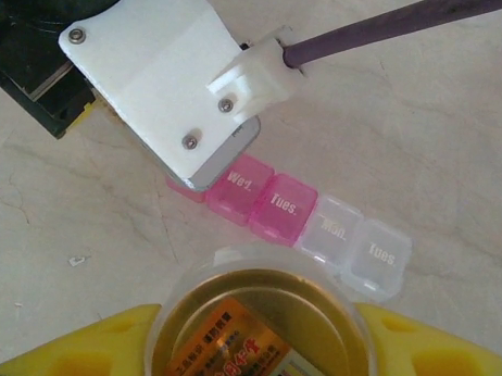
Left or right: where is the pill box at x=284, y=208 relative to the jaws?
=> Right.
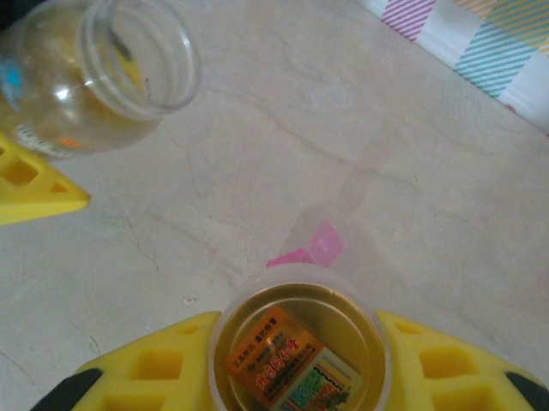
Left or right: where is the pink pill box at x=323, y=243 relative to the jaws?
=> Right.
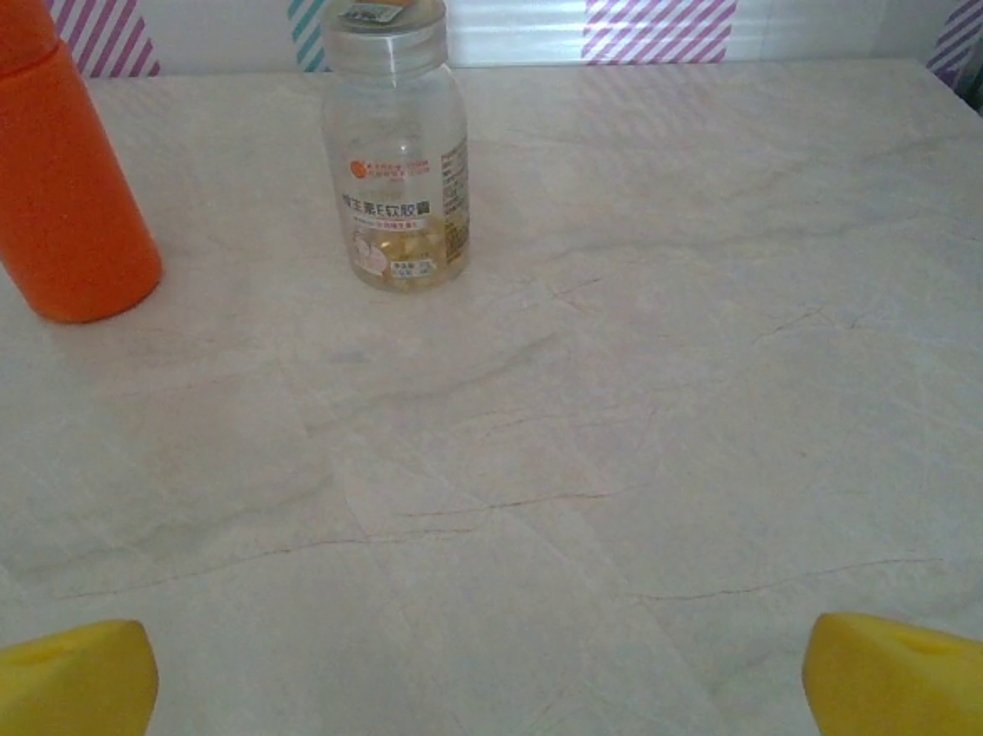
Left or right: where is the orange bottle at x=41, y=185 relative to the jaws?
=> Left.
